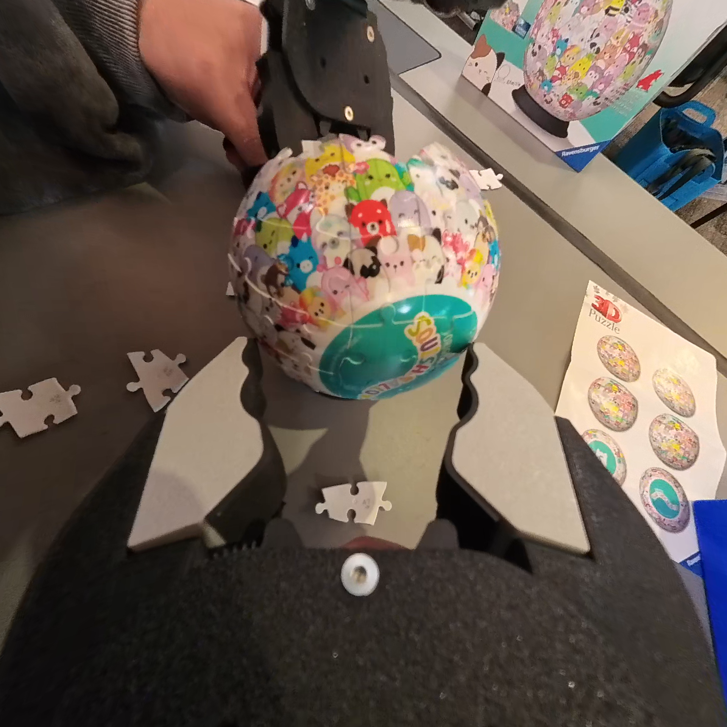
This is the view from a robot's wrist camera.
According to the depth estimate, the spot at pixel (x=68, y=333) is 0.183 m from the camera.
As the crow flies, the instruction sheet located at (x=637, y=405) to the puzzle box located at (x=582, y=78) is 0.332 m.
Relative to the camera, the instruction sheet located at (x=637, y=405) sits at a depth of 0.258 m.
